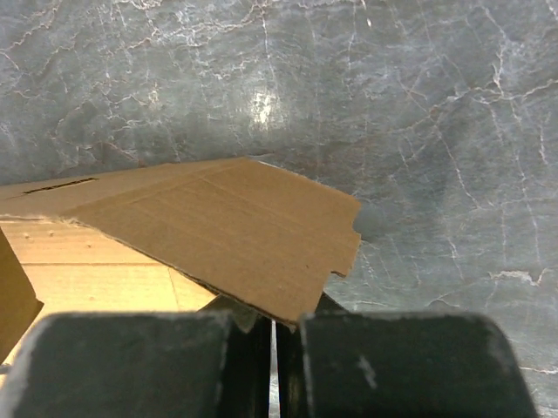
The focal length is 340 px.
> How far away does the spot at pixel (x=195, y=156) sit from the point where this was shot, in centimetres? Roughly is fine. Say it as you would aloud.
fifteen centimetres
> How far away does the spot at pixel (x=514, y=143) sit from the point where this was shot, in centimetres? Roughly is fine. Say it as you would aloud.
eleven centimetres
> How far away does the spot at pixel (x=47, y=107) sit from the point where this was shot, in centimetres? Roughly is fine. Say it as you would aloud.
seventeen centimetres
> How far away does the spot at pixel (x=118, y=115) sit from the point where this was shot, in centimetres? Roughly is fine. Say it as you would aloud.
sixteen centimetres
